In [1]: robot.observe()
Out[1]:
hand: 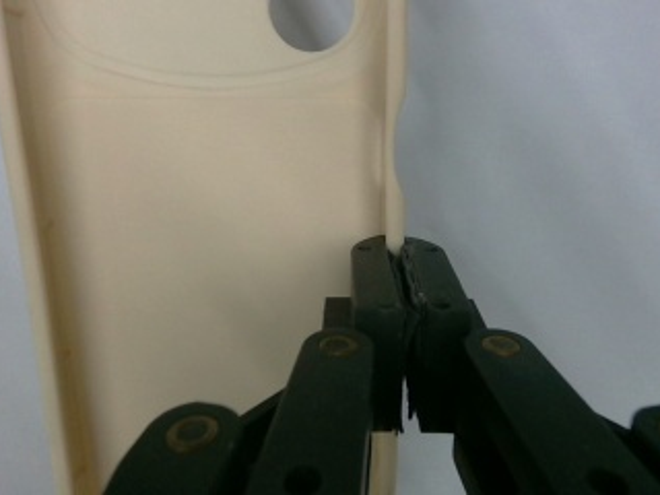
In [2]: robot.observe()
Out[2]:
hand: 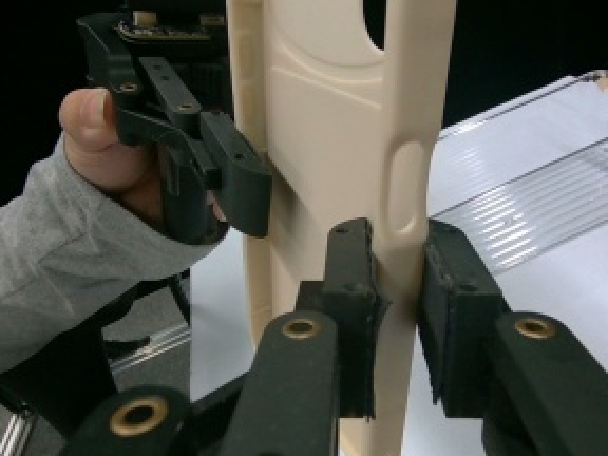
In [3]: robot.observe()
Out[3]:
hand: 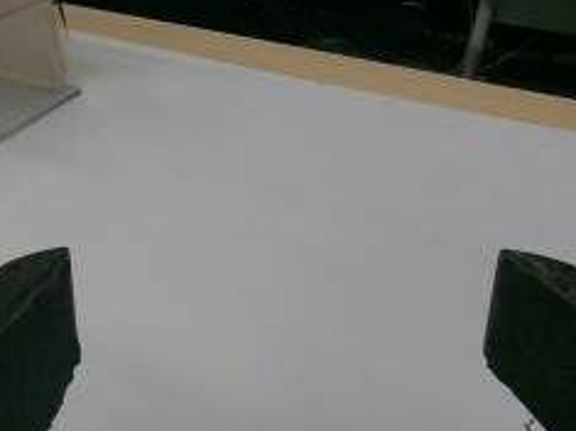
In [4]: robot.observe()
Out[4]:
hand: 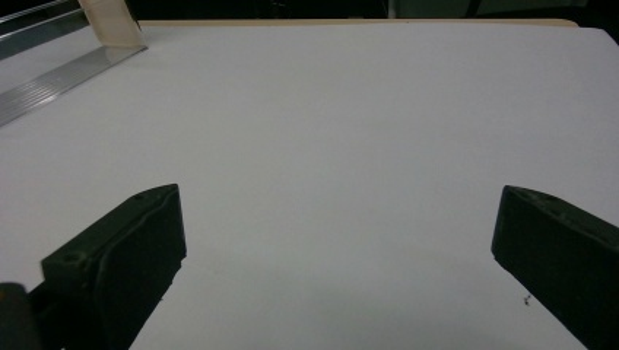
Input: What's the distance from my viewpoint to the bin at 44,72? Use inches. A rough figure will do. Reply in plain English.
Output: The bin at 44,72 sits about 17 in away.
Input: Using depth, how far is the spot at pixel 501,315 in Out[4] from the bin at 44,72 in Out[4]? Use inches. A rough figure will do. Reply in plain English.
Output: Around 23 in.
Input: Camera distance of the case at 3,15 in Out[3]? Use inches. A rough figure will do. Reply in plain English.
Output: 15 in from the camera.
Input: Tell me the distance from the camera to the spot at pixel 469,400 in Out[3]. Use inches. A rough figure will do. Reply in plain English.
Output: Depth: 8 in.
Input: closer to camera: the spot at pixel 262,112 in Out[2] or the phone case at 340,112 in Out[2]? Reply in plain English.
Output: The phone case at 340,112 in Out[2] is nearer the lens.
